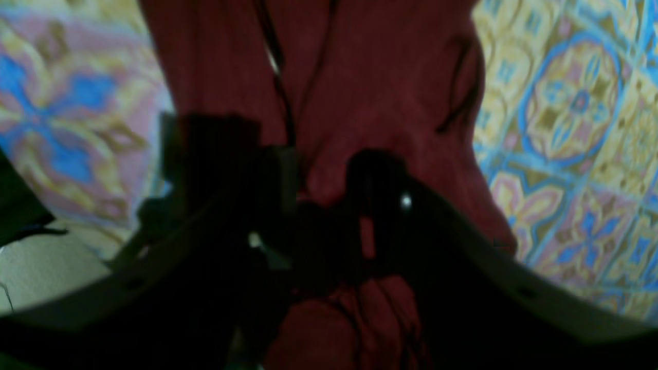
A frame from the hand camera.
**Looking at this photo, would you say the t-shirt at (359, 76) is nearer to the camera than the surface at (495, 46)?**
Yep.

**Estimate depth: the surface at (354, 65). Roughly is fine. Reply in plain English.**
128 mm, roughly.

**The surface at (437, 84) nearer to the lens than the surface at (485, 86)?**
Yep.

**Tell me how far into the scene the surface at (174, 102) sits, measured from the camera. Roughly is fine. Reply in plain English.**
Approximately 127 mm.

**How far off is the t-shirt at (359, 76) from the surface at (26, 148)? Roughly is fine. Reply in plain English.**
~149 mm

**What is the distance between the camera and the surface at (425, 87)? Roughly is fine. Reply in plain English.**
About 138 mm.

**So is the surface at (26, 148) further from the camera than 250 mm, would you say?**
Nope.

**How far apart are the surface at (485, 86) and the surface at (437, 84) in real space, point to point? Roughly is fine. Reply in plain English.**
That's roughly 43 mm.

